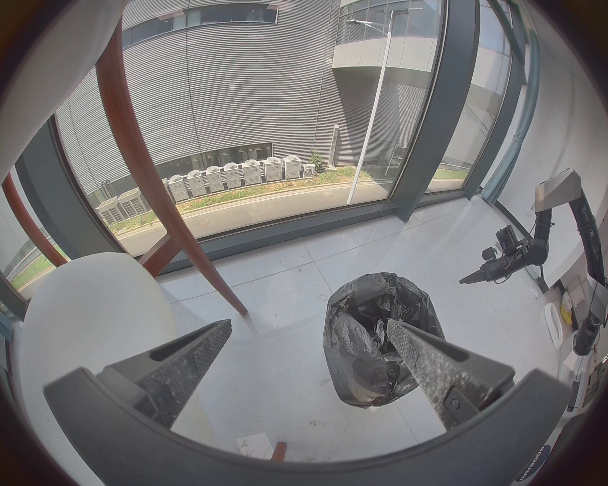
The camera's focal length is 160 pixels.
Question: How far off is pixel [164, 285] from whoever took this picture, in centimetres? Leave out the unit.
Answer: 51.1

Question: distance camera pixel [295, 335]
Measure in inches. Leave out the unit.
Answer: 18.4

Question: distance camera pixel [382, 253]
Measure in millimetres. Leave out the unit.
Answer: 727

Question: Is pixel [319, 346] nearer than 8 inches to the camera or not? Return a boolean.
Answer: false

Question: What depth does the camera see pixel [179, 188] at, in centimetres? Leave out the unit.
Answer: 45.2

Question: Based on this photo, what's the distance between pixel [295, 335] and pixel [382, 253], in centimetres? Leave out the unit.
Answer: 52.8

